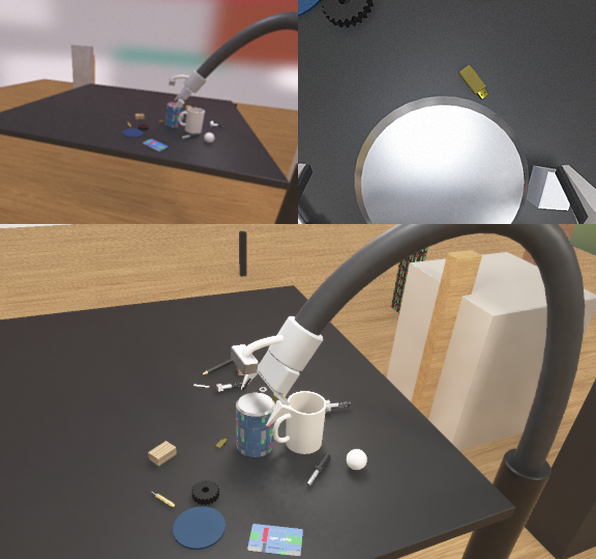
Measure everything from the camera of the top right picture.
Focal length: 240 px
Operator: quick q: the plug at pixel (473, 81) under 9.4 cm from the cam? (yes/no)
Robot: No
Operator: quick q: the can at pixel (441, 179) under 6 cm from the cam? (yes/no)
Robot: No
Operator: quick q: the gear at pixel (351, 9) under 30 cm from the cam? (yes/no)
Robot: Yes
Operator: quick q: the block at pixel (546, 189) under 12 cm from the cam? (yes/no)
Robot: No
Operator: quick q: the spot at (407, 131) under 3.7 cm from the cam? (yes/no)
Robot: No
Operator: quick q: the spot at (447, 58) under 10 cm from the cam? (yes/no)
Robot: No
